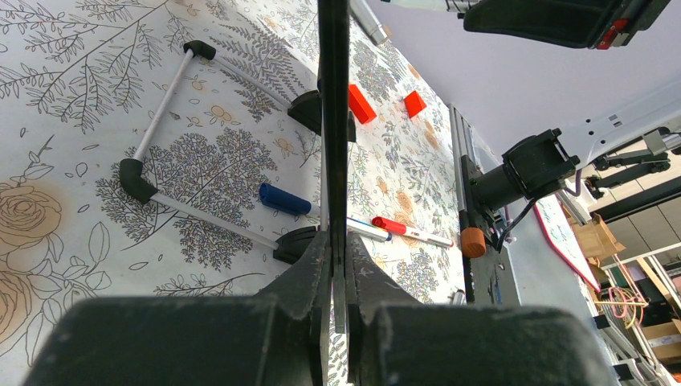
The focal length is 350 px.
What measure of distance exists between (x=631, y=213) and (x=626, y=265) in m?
0.763

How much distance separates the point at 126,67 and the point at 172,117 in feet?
0.137

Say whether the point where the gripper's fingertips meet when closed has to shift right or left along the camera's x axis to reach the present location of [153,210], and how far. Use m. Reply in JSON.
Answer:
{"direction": "left", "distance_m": 0.101}

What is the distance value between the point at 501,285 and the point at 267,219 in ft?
1.241

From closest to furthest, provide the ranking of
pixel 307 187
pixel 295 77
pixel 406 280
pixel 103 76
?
pixel 103 76 → pixel 307 187 → pixel 406 280 → pixel 295 77

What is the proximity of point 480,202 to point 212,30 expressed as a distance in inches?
17.84

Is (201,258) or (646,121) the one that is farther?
(646,121)

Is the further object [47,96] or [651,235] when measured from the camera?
[651,235]

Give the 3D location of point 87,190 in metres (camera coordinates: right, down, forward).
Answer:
(-0.126, -0.003, 0.169)

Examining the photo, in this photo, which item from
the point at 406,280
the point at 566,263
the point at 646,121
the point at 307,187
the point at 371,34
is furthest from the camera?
the point at 566,263

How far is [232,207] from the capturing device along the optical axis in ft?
0.743

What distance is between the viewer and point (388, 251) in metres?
0.330

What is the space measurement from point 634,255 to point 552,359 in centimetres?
519.0

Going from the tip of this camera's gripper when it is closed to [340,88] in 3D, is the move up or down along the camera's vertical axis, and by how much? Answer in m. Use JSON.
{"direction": "up", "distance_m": 0.042}

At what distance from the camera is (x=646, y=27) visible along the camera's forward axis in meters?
0.207

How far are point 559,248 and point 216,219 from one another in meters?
0.893

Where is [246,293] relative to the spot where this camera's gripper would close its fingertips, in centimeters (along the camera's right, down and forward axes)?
(-5.4, 3.8, 5.4)

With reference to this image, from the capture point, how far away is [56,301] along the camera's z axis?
0.462 ft

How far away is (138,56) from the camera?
0.233 meters

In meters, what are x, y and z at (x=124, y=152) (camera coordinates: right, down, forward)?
(-0.123, -0.025, 0.193)

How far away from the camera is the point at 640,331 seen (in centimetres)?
335.9

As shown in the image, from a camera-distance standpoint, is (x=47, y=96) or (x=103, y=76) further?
(x=103, y=76)

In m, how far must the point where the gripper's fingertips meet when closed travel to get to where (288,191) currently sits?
0.132

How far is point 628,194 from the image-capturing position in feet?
14.375

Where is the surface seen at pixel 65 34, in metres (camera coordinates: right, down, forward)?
(-0.164, -0.096, 0.203)

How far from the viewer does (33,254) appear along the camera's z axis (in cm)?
14.3

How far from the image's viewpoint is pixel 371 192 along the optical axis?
36.1 cm
